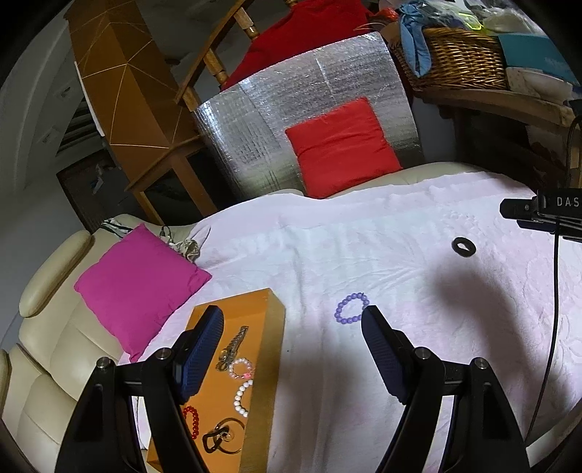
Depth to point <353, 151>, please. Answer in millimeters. Close to 809 mm.
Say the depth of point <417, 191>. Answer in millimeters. 529 mm or so.
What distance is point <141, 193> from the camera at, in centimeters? Approximately 100 cm.
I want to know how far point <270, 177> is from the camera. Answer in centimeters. Somewhere near 113 cm.
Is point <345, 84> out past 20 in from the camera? Yes.
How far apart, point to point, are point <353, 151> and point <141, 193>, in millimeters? It comes to 1090 mm.
